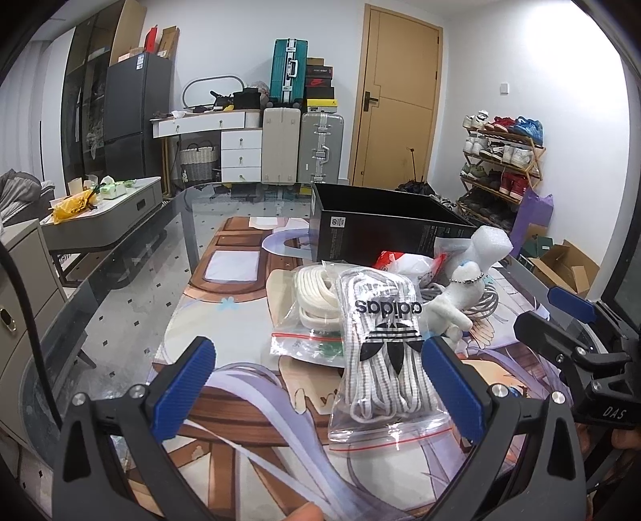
Question: Which sits in front relative to the camera, point <479, 140> or point <358, 149>? Tell me briefly.
Answer: Checking point <479, 140> against point <358, 149>, the one with less depth is point <479, 140>.

Question: distance from camera to point <182, 147>? Tell me briefly.
Answer: Point <182, 147> is at a depth of 1.96 m.

Question: Depth to point <388, 320>, please. Tell me briefly.
Answer: From the lens, point <388, 320> is about 0.14 m away.

Question: How much further from the lens than point <249, 428> is point <438, 134>? Tell me briefly.
Answer: From the viewpoint, point <438, 134> is farther than point <249, 428> by approximately 2.12 m.

Question: How far into the scene is point <505, 245>, counting from the camera? Tell me briefly.
Answer: In this image, the depth of point <505, 245> is roughly 0.17 m.

